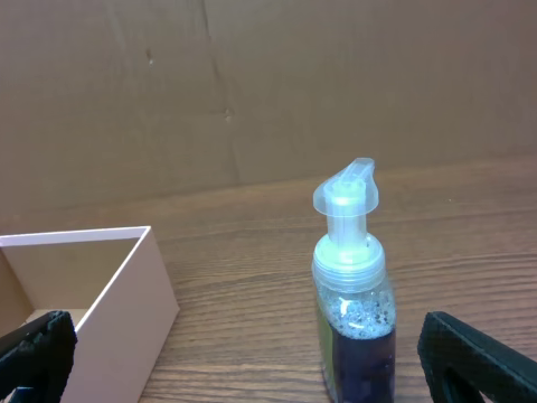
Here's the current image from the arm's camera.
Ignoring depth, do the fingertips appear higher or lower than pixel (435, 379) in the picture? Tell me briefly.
In the picture, the fingertips appear higher than pixel (435, 379).

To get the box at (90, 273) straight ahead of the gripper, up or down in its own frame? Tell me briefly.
It's down.

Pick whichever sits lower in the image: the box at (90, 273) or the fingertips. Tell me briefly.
The fingertips are lower in the image.

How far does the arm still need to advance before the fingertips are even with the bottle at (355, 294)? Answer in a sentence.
The fingertips would come level with the bottle at (355, 294) after a forward move of 9.1 cm.

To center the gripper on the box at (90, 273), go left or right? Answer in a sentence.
The side of the gripper that the box at (90, 273) is on is the left.

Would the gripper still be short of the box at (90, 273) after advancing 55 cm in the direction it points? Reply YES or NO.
NO

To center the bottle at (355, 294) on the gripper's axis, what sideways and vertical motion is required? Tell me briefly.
Go 6.3 cm right and 6.1 cm down.

